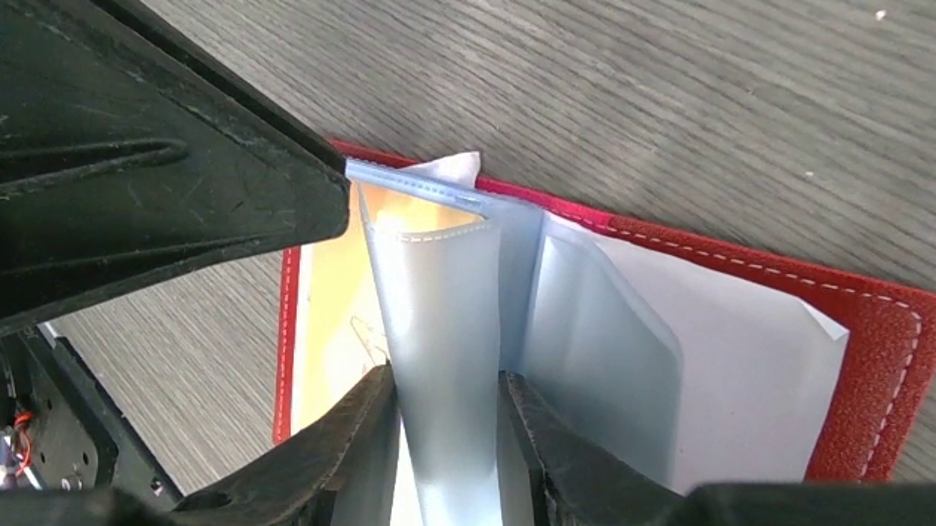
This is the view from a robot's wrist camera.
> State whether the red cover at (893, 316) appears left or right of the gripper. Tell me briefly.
Looks like right.
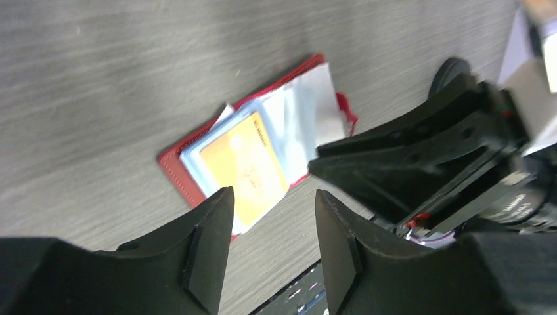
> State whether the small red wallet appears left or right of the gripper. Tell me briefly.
Looks like left.
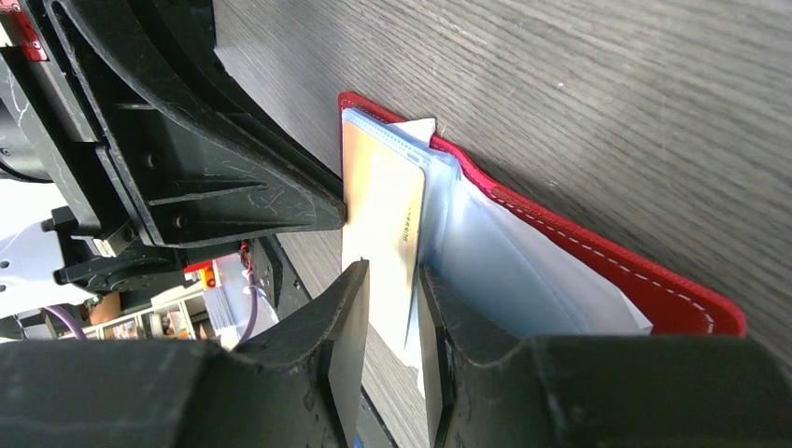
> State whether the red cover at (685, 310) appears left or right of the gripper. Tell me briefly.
Looks like right.
